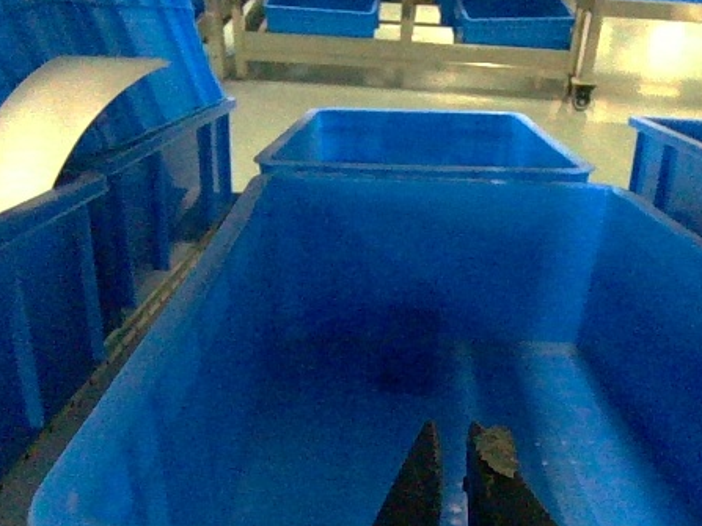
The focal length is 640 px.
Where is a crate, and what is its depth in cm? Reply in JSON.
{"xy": [335, 140], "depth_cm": 95.6}
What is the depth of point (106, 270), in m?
0.547
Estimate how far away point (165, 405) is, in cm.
24.6
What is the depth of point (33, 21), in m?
0.521
